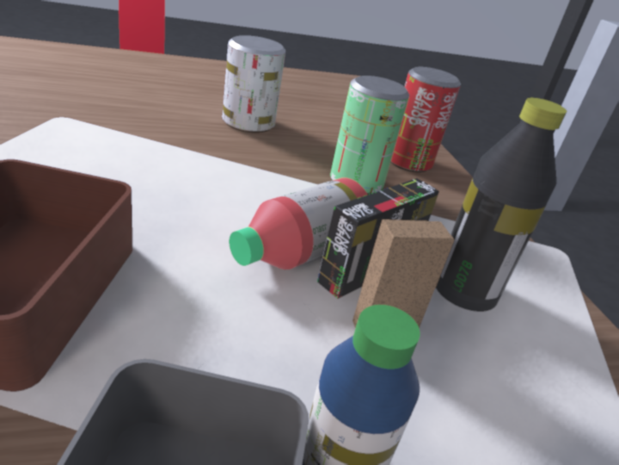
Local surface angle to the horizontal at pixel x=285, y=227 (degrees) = 51
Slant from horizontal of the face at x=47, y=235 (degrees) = 0
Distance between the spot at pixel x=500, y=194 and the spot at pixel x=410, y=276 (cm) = 10.1
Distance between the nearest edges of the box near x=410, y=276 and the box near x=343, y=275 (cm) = 2.7
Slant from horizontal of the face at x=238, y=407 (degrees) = 90
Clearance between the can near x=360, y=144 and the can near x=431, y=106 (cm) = 5.2
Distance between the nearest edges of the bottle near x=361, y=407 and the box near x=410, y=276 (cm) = 8.4
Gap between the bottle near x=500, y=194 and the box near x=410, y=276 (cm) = 5.7
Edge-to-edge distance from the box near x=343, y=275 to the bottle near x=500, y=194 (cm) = 2.5
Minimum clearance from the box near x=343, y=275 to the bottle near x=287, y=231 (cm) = 0.9
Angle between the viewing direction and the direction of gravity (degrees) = 57
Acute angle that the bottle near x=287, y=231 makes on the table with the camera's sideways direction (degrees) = 43
